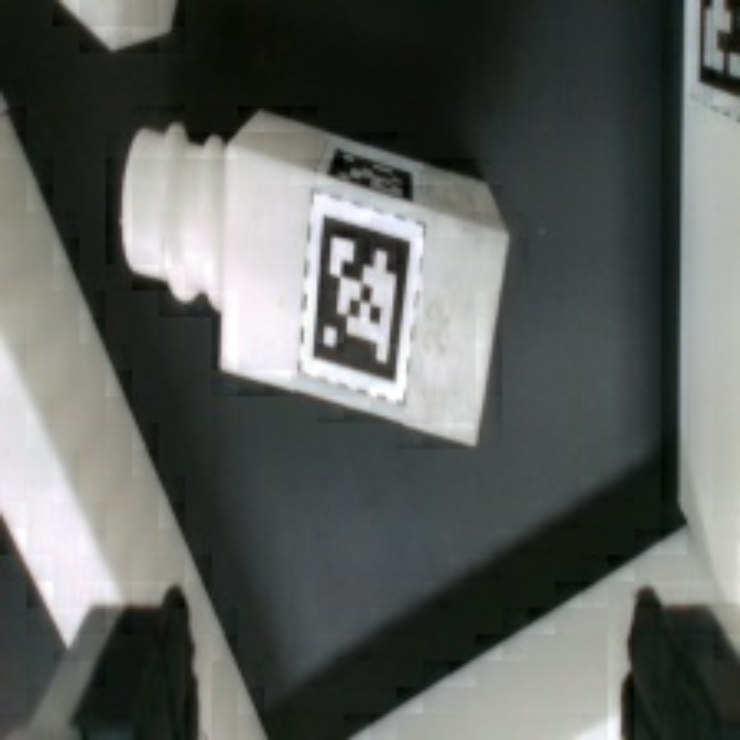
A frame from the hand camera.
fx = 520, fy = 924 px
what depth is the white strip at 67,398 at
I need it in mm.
Approx. 140 mm.
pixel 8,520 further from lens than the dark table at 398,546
No.
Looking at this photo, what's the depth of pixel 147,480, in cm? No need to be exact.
Approx. 16 cm.
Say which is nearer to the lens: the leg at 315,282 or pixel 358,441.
The leg at 315,282.
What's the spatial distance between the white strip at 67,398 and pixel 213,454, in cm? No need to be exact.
Approx. 4 cm.
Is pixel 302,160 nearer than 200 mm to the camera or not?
Yes.
